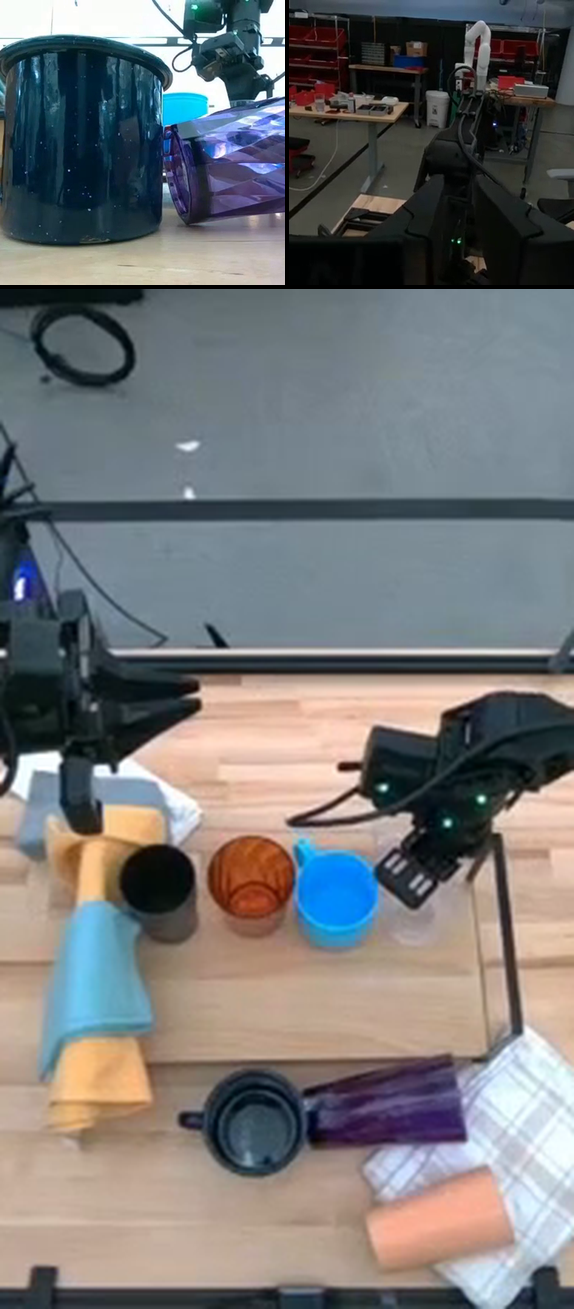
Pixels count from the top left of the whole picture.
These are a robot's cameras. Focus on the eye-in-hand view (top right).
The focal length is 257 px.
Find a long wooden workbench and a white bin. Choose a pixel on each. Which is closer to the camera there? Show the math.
Long wooden workbench: at (304, 111), depth ≈ 225.5 cm
White bin: at (436, 108), depth ≈ 475.2 cm
Comparison: 225.5 < 475.2
Closer: long wooden workbench
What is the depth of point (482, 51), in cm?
219.6
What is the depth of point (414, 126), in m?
4.879
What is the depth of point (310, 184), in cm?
269.6
